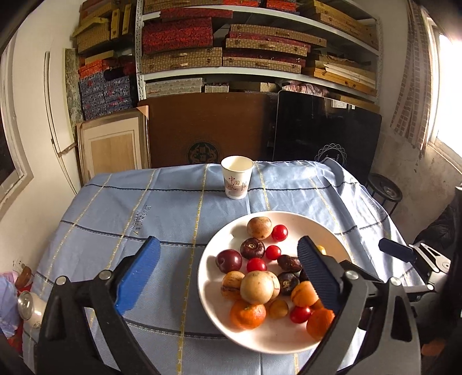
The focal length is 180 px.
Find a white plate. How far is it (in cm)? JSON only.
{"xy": [288, 334], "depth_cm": 17.3}
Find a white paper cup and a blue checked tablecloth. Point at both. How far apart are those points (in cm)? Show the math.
White paper cup: at (237, 177), depth ≈ 37.9 cm
Blue checked tablecloth: at (130, 208), depth ≈ 38.3 cm
Difference in the image plane ≈ 26.7 cm
Depth difference = 38.3 - 37.9 = 0.4 cm
Total distance = √(difference in the image plane² + depth difference²) = √(26.7² + 0.4²) = 26.7 cm
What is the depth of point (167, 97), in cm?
102.1
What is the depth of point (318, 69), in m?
0.871
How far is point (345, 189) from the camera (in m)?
0.432
